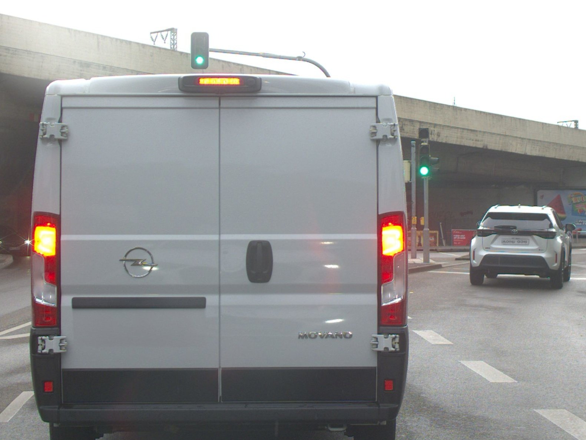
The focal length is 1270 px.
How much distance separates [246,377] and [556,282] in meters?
19.4

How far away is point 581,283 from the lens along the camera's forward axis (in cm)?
2542

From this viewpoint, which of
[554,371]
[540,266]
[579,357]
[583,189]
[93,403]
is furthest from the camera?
[583,189]

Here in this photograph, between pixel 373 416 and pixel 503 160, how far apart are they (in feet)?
198

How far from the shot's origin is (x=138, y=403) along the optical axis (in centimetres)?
658

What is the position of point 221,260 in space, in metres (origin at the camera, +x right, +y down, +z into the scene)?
(-0.37, 0.21, 6.67)

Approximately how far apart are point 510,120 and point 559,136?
4977 millimetres

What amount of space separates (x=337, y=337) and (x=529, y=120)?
57.4 meters

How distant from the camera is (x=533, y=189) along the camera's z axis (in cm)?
7197

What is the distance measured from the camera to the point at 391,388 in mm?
6586

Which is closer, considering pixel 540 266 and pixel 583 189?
pixel 540 266

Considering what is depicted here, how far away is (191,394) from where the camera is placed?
6.59m

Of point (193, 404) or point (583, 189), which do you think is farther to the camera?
point (583, 189)

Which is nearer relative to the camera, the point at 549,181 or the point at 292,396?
the point at 292,396

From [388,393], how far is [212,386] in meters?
0.97

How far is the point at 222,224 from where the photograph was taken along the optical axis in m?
6.68

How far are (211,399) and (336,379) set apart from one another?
0.67m

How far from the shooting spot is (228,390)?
21.9 ft

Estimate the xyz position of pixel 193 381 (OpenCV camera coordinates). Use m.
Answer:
(-0.52, 0.84, 6.65)

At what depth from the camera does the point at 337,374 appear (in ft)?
22.0

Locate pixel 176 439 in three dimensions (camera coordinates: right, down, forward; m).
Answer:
(-0.62, 1.16, 6.76)

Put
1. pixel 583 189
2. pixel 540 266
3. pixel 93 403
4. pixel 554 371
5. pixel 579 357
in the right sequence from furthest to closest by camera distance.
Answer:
pixel 583 189 > pixel 540 266 > pixel 579 357 > pixel 554 371 > pixel 93 403

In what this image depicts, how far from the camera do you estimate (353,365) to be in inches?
265
